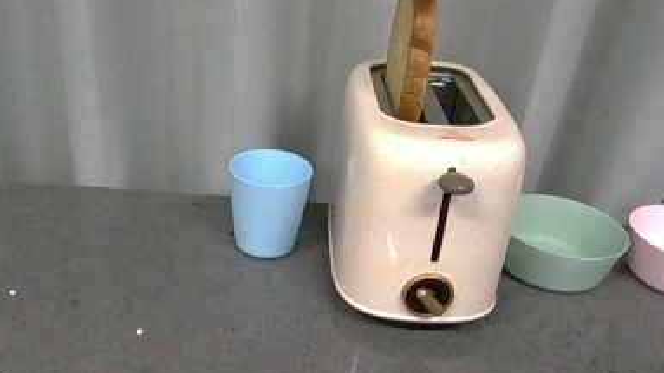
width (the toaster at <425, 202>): 135 millimeters
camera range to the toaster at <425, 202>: 502 millimeters
